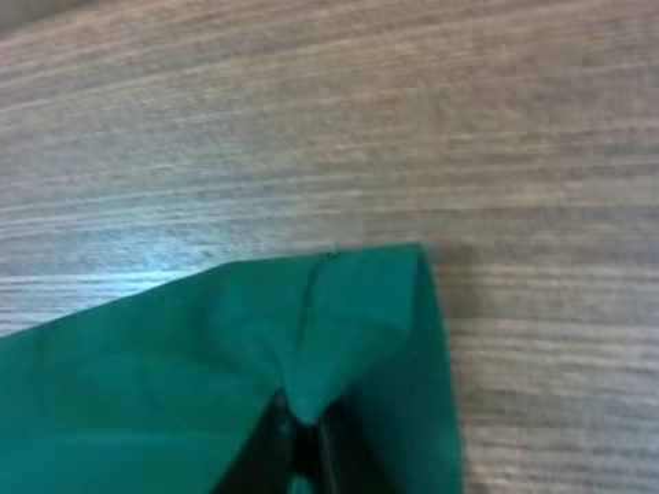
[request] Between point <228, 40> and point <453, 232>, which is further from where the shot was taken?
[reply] point <228, 40>
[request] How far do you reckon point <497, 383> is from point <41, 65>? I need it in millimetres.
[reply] roughly 184 millimetres
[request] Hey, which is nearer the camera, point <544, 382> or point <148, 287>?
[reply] point <544, 382>
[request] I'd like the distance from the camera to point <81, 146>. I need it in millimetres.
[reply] roughly 149 millimetres
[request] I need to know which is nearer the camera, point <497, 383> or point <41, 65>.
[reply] point <497, 383>
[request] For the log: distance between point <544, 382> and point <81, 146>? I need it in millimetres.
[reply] roughly 156 millimetres
